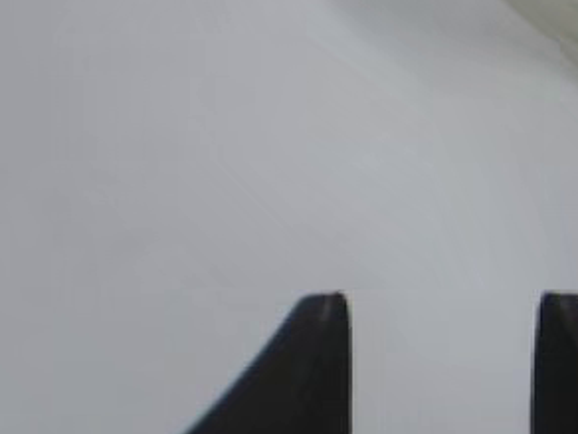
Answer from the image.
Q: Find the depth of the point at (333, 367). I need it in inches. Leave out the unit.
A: 4.1
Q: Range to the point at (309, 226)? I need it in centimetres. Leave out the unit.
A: 42.8
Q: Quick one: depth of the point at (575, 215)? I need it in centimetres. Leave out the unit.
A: 41.3
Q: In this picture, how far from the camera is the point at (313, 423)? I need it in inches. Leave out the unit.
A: 3.7
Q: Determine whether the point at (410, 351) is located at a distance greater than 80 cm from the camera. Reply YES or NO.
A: NO
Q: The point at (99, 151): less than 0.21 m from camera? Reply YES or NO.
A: NO
